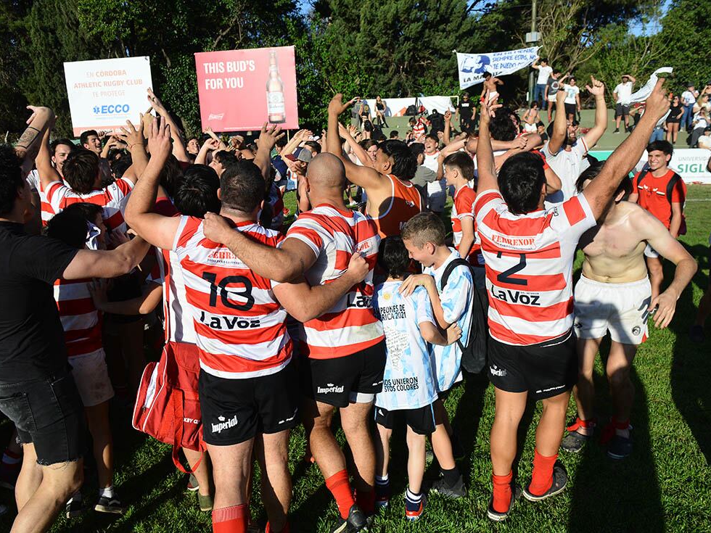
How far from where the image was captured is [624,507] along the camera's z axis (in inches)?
149

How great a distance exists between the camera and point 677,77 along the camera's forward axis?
107 feet

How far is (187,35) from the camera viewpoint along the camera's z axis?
3034 centimetres

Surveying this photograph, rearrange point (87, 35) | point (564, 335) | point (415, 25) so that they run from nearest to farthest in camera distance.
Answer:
point (564, 335), point (87, 35), point (415, 25)

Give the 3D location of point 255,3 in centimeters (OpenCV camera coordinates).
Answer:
(-600, -1579, 3100)

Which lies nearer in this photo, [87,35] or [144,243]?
[144,243]

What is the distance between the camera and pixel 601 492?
3.94 metres

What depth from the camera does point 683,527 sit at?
3557mm

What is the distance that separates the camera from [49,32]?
31684mm

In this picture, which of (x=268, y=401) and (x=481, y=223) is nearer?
(x=268, y=401)

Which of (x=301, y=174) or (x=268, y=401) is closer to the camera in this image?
(x=268, y=401)

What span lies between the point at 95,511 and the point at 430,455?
270 centimetres

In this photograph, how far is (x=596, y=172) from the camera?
13.5ft

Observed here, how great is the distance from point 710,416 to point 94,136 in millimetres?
9016

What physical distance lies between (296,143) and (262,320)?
242 centimetres

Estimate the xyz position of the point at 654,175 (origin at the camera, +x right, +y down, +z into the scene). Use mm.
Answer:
(4082, -1239, 7211)

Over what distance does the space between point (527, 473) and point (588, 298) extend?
1522mm

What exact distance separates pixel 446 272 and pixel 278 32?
32527 millimetres

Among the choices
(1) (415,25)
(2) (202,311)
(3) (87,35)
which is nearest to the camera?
(2) (202,311)

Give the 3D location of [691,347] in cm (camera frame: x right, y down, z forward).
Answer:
(399, 96, 628)

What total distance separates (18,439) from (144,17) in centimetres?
3063

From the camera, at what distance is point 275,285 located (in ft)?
9.12

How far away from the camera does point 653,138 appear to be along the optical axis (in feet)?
67.6
